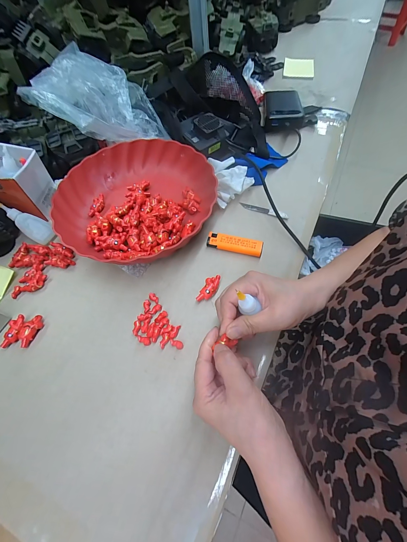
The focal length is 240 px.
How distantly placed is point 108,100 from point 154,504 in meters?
0.546

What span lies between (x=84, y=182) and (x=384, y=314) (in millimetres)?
455

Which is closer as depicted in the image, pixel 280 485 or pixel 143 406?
pixel 280 485

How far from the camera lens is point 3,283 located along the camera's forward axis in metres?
0.351

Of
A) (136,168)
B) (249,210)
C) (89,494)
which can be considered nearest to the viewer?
(89,494)

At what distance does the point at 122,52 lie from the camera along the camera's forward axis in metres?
0.592

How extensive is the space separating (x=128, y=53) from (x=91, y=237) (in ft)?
1.774

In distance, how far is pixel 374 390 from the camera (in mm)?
170

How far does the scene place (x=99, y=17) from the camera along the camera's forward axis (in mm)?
570

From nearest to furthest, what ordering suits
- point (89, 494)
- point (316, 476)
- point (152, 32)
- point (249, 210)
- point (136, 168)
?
point (316, 476), point (89, 494), point (249, 210), point (136, 168), point (152, 32)

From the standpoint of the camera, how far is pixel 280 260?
13.83 inches

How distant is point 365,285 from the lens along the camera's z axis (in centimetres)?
20.9

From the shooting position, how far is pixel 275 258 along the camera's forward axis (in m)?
0.354

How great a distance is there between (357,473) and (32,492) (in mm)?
292

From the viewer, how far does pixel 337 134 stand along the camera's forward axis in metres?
0.482

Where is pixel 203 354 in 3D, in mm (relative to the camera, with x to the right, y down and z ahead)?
(0, 86, 243)

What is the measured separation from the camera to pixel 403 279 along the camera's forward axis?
0.600 ft

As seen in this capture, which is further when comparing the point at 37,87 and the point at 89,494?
the point at 37,87

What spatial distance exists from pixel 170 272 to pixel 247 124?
347mm

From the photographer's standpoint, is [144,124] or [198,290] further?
[144,124]

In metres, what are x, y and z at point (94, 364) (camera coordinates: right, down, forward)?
(-0.132, 0.113, 0.288)

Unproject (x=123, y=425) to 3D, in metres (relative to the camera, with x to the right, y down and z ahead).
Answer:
(-0.086, 0.165, 0.254)

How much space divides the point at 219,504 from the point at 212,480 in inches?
0.71
